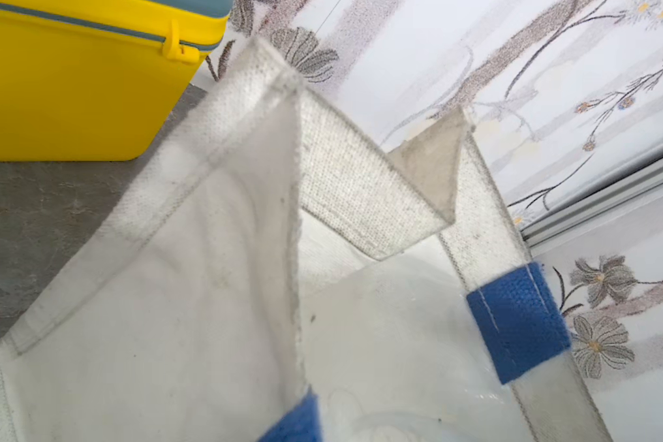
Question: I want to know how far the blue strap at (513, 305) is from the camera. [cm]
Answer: Roughly 20.6 cm from the viewpoint.

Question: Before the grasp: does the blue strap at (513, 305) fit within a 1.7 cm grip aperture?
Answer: no

